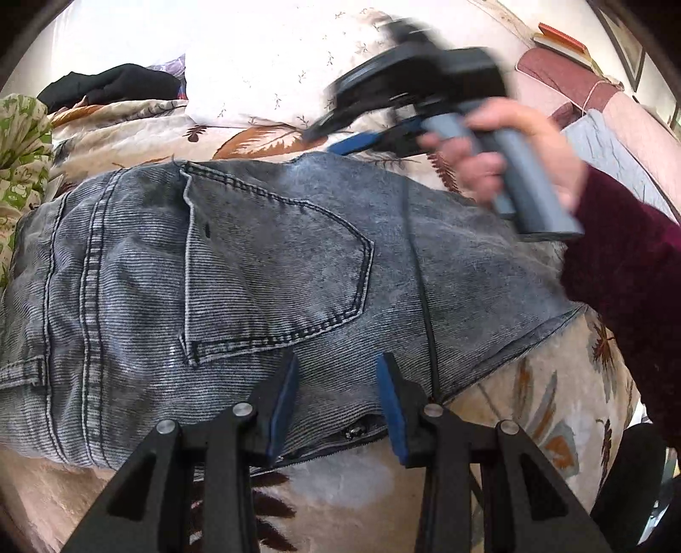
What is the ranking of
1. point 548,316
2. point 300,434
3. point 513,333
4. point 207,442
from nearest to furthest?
point 207,442
point 300,434
point 513,333
point 548,316

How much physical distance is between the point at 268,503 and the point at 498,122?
24.0 centimetres

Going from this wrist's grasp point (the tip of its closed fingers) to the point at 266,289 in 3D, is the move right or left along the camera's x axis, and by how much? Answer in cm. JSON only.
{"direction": "left", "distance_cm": 3.4}

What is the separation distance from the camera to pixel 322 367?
0.389 ft

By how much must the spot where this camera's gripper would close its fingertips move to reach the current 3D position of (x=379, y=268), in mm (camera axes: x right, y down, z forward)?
(29, -51, 38)

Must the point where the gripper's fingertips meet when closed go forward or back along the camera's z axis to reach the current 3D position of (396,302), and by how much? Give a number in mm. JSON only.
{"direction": "forward", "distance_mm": 23}

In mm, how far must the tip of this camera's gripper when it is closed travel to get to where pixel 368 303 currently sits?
38

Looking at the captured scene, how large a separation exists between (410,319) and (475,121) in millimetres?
133

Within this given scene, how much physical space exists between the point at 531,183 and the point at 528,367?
148mm

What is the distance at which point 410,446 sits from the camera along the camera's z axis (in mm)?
64

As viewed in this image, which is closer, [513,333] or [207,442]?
[207,442]

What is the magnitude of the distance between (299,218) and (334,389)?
111 millimetres

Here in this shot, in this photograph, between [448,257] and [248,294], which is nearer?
[248,294]

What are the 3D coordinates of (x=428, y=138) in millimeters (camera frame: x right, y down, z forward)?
(64, -107, 150)

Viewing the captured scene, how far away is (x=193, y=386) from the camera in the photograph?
88mm

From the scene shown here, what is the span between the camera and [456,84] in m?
0.108

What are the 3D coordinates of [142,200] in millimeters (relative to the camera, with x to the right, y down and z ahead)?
(-97, -46, 99)

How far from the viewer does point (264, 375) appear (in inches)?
4.13

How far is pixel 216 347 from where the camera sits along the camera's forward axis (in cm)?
9.7

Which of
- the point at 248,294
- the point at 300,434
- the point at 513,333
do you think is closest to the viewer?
the point at 300,434

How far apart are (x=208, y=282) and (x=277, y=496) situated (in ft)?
0.332

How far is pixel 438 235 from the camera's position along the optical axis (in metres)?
0.203

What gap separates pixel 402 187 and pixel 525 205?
0.137 metres

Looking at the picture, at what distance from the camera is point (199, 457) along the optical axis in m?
0.061

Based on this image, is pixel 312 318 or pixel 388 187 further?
pixel 388 187

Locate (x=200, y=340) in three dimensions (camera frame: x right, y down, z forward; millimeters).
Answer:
(-54, 19, 94)

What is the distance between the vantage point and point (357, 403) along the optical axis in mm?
109
